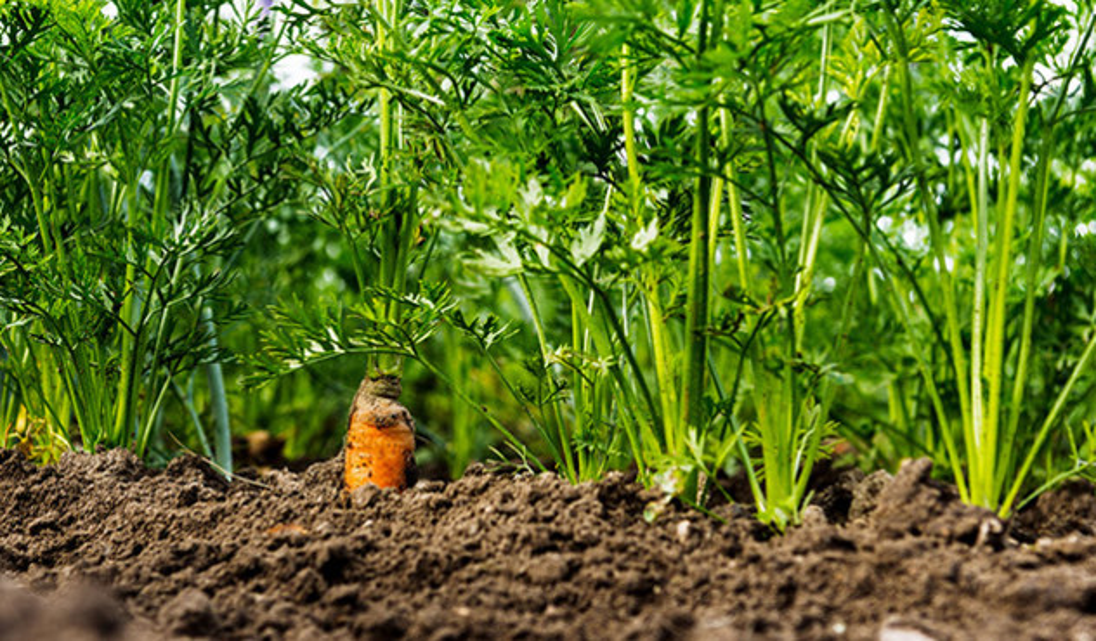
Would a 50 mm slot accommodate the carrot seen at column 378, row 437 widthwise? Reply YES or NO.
YES.
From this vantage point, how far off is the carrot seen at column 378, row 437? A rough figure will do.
Approx. 691 mm.
